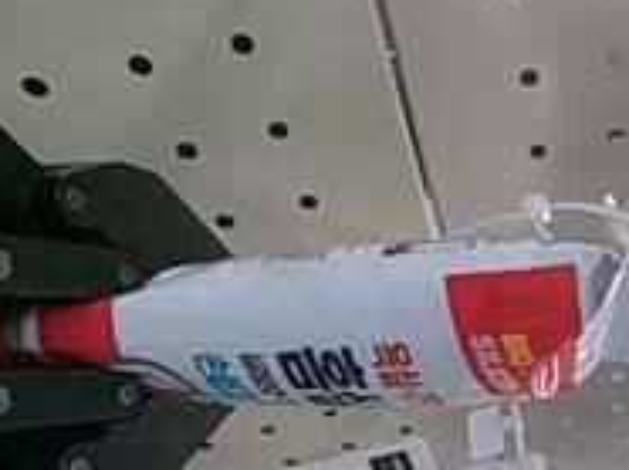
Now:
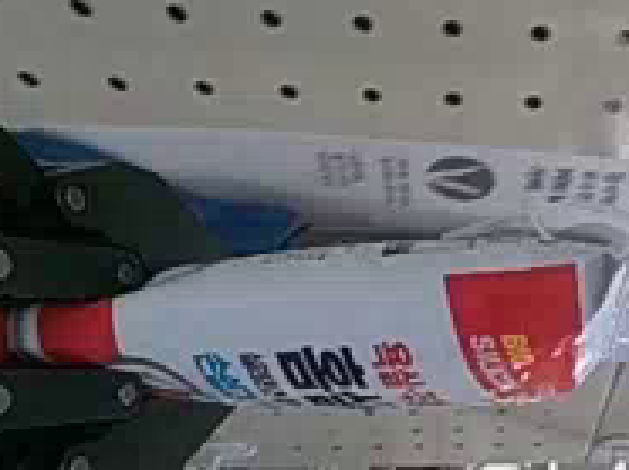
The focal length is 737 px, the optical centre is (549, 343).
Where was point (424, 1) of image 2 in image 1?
hidden
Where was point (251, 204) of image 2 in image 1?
out of view
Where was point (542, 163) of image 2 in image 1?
out of view
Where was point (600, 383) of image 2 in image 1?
out of view
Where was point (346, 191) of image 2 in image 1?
out of view
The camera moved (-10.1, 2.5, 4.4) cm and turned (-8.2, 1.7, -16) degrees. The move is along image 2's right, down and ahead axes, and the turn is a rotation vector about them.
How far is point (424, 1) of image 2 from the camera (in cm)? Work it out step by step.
In image 1: hidden, so can't triangulate
Depth ≈ 23.1 cm
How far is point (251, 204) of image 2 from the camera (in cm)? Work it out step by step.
In image 1: out of view, so can't triangulate
Depth ≈ 18.9 cm
